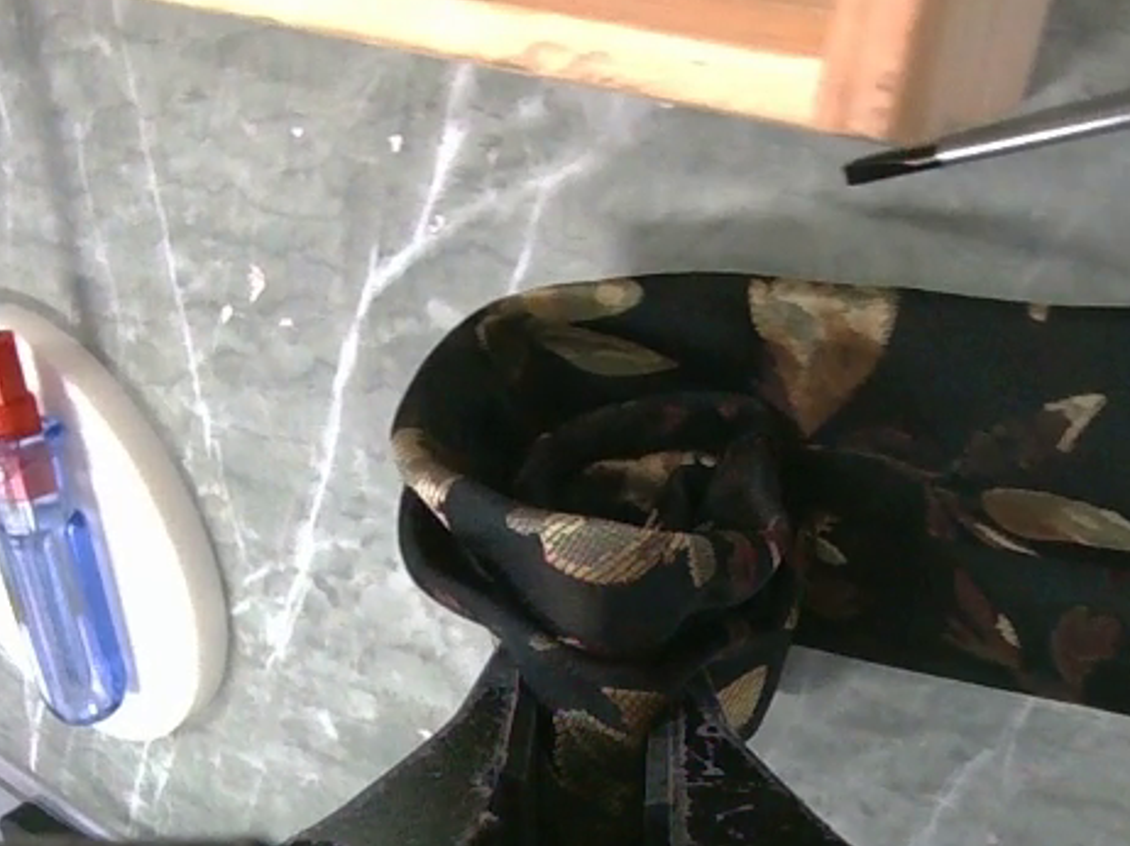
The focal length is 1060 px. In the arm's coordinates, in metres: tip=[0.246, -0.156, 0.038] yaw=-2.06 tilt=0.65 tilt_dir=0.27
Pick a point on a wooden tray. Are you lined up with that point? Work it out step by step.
Wooden tray: at (845, 37)
Where the gripper would land if it went straight down: (714, 567)
Error right in the image ≈ 0.035 m
Error up in the image ≈ 0.079 m
Image right, in the arm's axes = (cos(yaw), sin(yaw)) = (cos(-2.06), sin(-2.06)) = (-0.470, -0.883)
Image up, in the arm's axes = (-sin(yaw), cos(yaw)) = (0.883, -0.470)
Move = error right × image right + error up × image up = 0.035 × (-0.470, -0.883) + 0.079 × (0.883, -0.470) = (0.053, -0.068) m
New position = tip + move = (0.246, -0.156) + (0.053, -0.068) = (0.299, -0.224) m
Distance to move = √(0.053² + (-0.068)²) = 0.086 m
Lined up (within 0.02 m)? 0.086 ≥ 0.02, so no
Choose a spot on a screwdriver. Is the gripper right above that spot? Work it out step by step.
Screwdriver: at (45, 541)
Where the gripper would land if it went straight down: (714, 567)
Error right in the image ≈ -0.165 m
Error up in the image ≈ -0.028 m (measured parallel to the ground, though from here the point appears above the landing spot)
Image right, in the arm's axes = (cos(yaw), sin(yaw)) = (cos(-2.06), sin(-2.06)) = (-0.470, -0.883)
Image up, in the arm's axes = (-sin(yaw), cos(yaw)) = (0.883, -0.470)
Move = error right × image right + error up × image up = -0.165 × (-0.470, -0.883) + (-0.028) × (0.883, -0.470) = (0.053, 0.159) m
New position = tip + move = (0.246, -0.156) + (0.053, 0.159) = (0.299, 0.003) m
Distance to move = √(0.053² + 0.159²) = 0.168 m
Lined up (within 0.02 m)? 0.168 ≥ 0.02, so no
